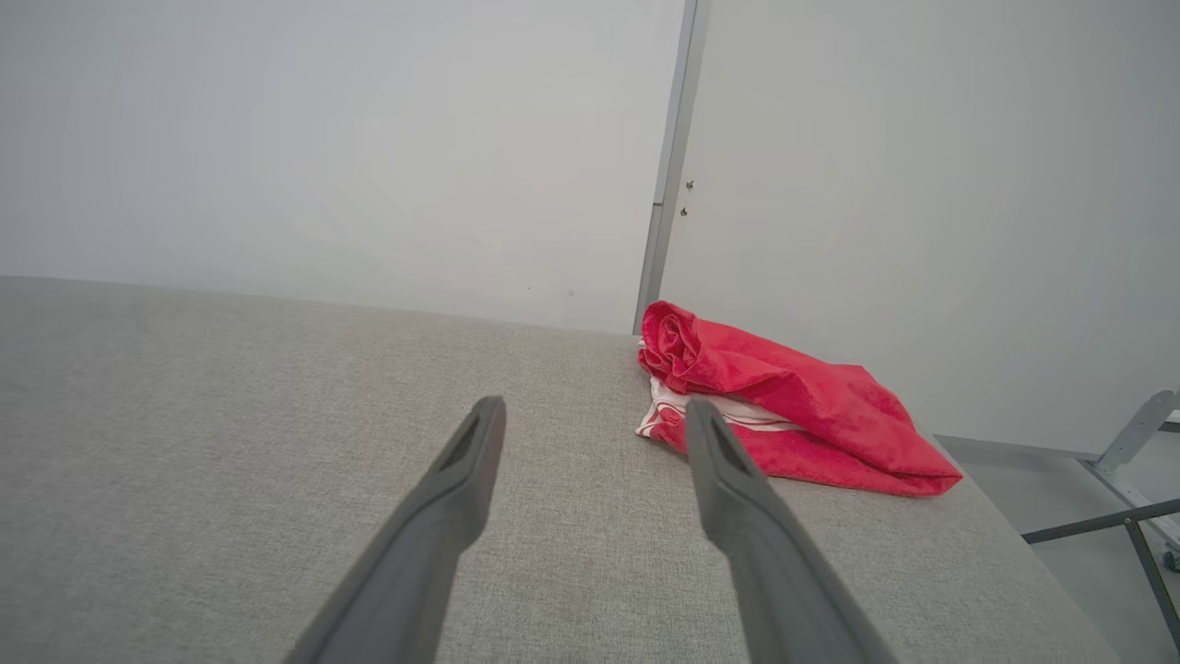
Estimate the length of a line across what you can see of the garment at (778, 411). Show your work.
Physical size ~ 23.1 cm
Edges: (640, 365), (959, 471)
Size in the image = sqrt((959 - 640)**2 + (471 - 365)**2) = 336 px
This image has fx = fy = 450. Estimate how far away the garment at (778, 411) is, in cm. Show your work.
Distance from the camera = focal length * physical size / size in the image = 450 * 23.1 / 336 = 30.9 cm
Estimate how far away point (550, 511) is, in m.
0.245
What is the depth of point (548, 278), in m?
0.600
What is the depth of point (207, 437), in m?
0.263
